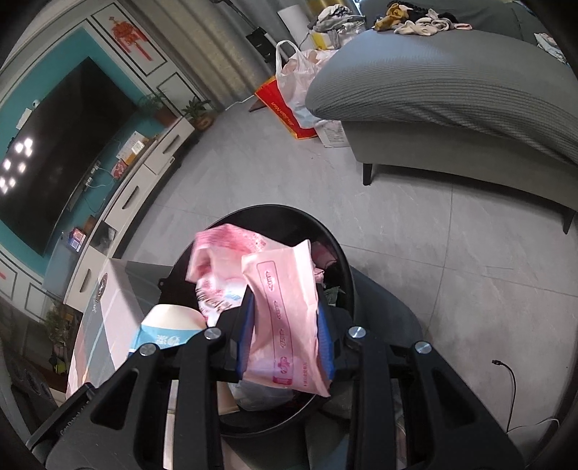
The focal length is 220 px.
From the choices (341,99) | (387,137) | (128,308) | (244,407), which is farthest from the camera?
(387,137)

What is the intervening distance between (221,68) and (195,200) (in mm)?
1631

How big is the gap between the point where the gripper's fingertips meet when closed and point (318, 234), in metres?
0.080

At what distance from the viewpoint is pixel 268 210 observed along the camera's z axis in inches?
9.17

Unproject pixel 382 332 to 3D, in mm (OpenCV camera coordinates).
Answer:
(125, 127, 250)

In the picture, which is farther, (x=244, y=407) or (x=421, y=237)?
(x=421, y=237)

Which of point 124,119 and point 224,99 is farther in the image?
point 224,99

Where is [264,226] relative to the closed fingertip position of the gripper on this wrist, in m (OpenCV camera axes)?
(-0.026, -0.046, 0.126)

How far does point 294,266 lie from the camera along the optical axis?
116 millimetres

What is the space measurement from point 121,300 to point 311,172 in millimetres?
816

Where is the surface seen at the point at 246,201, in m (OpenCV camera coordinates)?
(-0.189, -0.158, 1.030)

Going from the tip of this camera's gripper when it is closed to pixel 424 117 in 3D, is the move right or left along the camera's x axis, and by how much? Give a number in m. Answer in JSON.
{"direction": "right", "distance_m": 0.278}

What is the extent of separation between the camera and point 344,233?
0.679 meters

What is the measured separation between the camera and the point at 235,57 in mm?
1633

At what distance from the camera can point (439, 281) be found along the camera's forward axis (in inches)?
18.22

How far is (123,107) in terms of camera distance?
1.482 meters

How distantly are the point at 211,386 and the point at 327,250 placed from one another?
149 mm

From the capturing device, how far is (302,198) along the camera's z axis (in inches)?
33.50

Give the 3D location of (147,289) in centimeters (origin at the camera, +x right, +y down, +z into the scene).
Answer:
(-33.4, 13.2, 45.0)

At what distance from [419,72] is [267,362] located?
0.500m

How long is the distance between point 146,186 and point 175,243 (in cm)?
92.7

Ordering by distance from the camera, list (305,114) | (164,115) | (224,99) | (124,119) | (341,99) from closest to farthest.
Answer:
(341,99)
(305,114)
(124,119)
(164,115)
(224,99)

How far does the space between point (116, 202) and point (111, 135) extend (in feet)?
2.336

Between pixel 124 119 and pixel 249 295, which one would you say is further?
pixel 124 119

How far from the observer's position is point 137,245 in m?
1.499

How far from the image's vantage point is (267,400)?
19.0 centimetres

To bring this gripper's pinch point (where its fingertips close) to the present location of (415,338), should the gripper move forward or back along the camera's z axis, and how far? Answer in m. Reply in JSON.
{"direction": "forward", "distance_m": 0.108}
